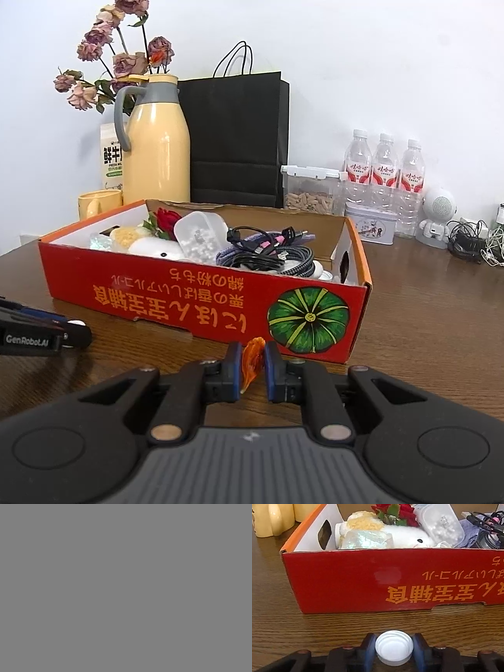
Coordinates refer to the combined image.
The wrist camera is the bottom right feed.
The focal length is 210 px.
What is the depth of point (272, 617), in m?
0.194
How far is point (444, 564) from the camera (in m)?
0.170
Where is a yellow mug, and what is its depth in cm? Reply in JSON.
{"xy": [270, 513], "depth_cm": 30.9}
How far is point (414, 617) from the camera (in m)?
0.201
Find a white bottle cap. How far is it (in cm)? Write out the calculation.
Pixel: (394, 650)
Opposite edges: (394, 630), (394, 666)
Size in pixels = 666 − 630 = 36 px
Actual size ≈ 2.6 cm
Distance from the camera = focal length × actual size ÷ size in pixels = 210 × 2.6 ÷ 36 = 15.2 cm
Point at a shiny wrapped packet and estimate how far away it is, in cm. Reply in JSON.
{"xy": [365, 540], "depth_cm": 18.8}
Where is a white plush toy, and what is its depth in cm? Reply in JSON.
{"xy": [413, 539], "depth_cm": 23.7}
